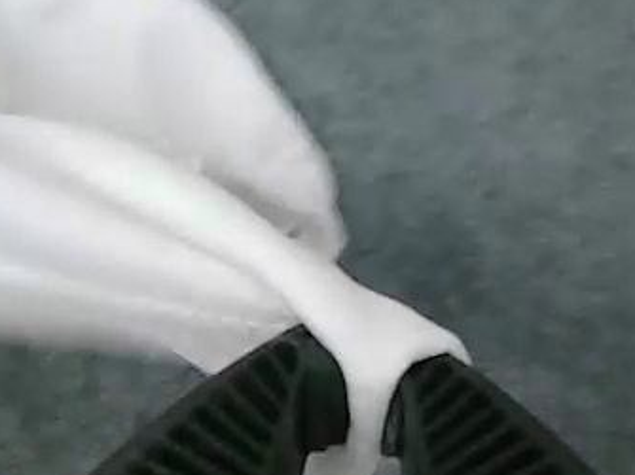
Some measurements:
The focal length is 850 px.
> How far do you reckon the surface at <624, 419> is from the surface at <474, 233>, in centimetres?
10.5 centimetres
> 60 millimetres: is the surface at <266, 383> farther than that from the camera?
yes
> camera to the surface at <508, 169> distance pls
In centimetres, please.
37.8 centimetres
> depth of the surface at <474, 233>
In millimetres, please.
370 millimetres
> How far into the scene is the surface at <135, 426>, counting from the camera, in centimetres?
33.1 centimetres
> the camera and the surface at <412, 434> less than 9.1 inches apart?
yes
